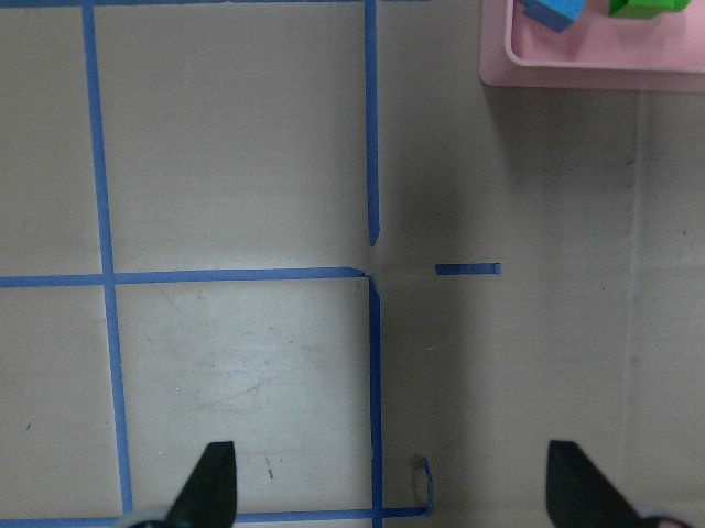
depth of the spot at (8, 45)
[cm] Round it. Approximately 43 centimetres.
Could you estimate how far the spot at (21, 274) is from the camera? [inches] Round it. Approximately 18 inches.
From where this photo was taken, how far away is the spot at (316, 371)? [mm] Approximately 478 millimetres.
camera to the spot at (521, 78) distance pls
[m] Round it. Approximately 0.40 metres.
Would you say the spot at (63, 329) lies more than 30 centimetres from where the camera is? Yes.
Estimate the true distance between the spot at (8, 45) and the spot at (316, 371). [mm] Approximately 390 millimetres.
